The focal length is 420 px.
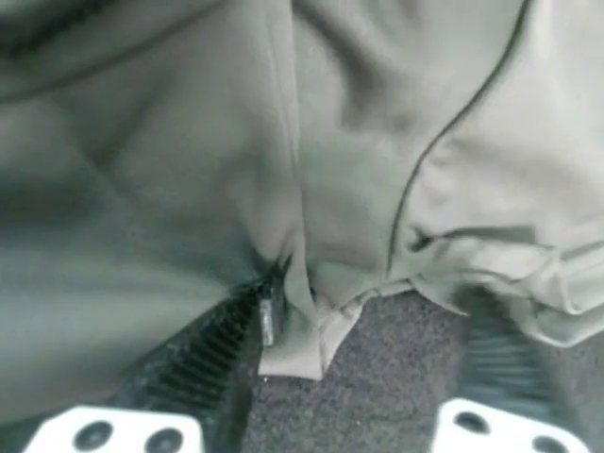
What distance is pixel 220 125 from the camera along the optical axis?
117mm

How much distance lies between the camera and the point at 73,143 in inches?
4.57

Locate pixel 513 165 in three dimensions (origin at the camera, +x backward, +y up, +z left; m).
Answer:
(-0.119, 0.017, -0.056)

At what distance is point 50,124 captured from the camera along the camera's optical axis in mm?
113

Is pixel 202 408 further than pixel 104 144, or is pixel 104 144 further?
pixel 104 144

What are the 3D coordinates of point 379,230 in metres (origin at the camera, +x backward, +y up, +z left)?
(-0.127, -0.001, -0.020)

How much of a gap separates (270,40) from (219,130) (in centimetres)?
2.7

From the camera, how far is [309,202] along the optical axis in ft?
0.410

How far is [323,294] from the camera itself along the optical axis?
133 millimetres

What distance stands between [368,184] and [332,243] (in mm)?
21

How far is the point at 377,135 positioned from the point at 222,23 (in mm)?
49

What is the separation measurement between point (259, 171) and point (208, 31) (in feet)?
0.124

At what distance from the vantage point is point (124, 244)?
12.6 cm

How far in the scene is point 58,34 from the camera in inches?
4.11

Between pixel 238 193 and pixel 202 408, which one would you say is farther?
pixel 238 193

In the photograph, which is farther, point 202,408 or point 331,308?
point 331,308

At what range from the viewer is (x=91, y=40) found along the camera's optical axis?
0.349 feet

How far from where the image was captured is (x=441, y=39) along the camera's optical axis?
0.109 metres

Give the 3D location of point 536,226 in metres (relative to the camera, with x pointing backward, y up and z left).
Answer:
(-0.127, 0.000, -0.066)

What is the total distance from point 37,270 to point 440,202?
4.62 inches

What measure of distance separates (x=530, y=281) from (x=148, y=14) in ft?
0.424
